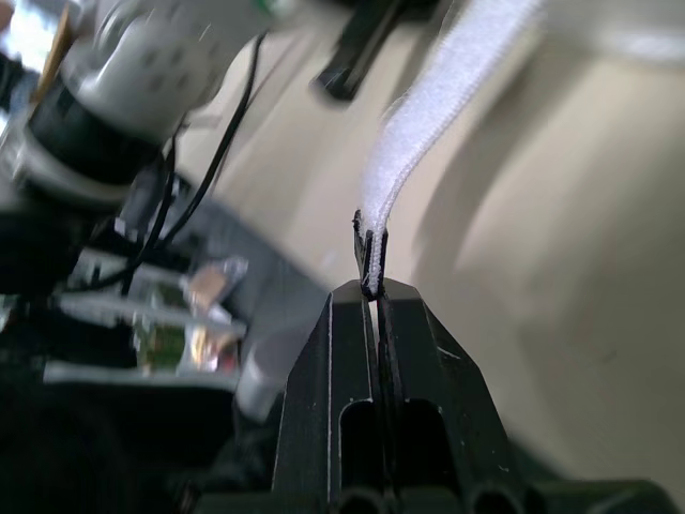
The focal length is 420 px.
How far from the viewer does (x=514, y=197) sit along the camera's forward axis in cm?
11.7

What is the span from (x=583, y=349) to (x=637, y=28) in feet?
0.271

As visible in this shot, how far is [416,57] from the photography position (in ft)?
0.537

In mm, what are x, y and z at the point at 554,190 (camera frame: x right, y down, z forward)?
(56, -19, 110)

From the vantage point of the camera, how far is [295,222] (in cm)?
19.6

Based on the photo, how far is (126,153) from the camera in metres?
0.206

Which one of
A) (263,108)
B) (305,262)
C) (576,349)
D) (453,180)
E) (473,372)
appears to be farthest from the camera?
(263,108)

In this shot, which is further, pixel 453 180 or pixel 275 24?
pixel 275 24

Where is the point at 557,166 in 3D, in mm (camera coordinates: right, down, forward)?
(57, -26, 111)

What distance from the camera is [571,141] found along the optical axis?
0.359 feet

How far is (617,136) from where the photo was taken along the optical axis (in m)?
0.102

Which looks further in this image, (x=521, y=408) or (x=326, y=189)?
(x=326, y=189)

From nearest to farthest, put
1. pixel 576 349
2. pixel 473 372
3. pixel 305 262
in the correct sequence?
pixel 473 372 → pixel 576 349 → pixel 305 262

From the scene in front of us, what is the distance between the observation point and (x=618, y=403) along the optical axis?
8.9 cm

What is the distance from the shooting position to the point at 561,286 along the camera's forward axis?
4.04 inches

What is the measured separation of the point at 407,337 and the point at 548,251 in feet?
0.182

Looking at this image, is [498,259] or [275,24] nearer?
[498,259]

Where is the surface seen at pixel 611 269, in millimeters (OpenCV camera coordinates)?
(62, 2, 96)

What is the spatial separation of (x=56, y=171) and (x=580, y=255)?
22.6 cm

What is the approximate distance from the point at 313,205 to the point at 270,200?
38mm

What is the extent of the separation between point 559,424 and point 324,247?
10.8 cm

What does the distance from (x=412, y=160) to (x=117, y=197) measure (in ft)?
0.624

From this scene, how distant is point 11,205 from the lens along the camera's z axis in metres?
0.208
